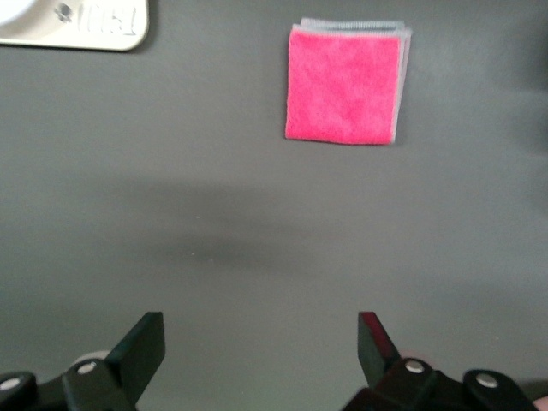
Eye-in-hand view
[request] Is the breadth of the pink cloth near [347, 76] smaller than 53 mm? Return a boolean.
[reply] False
